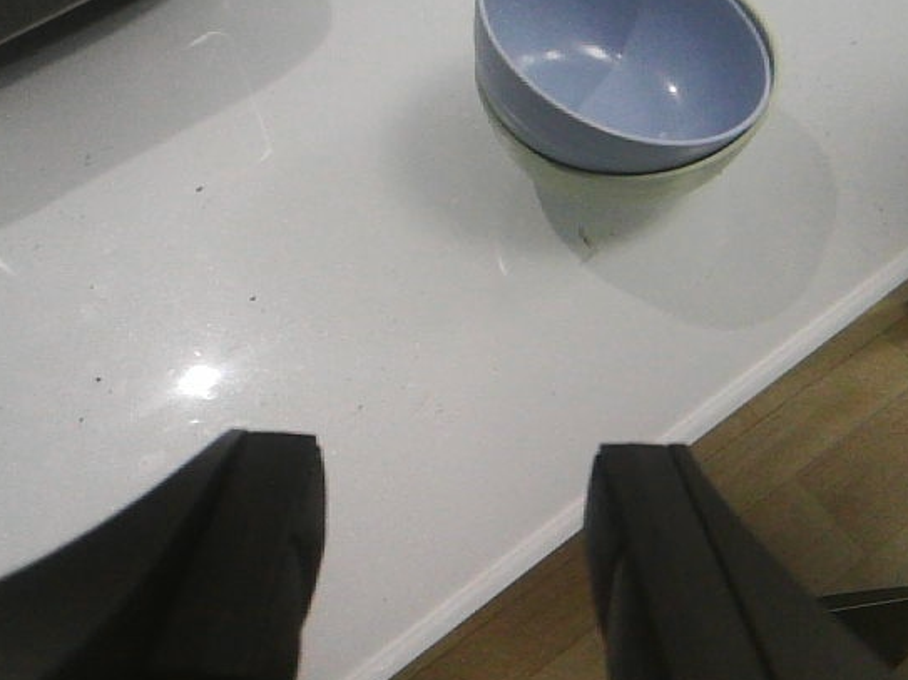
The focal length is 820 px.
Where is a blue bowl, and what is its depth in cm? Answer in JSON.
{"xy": [622, 65], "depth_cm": 41.1}
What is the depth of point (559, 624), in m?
1.052
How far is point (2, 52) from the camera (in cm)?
46.0
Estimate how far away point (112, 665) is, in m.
0.072
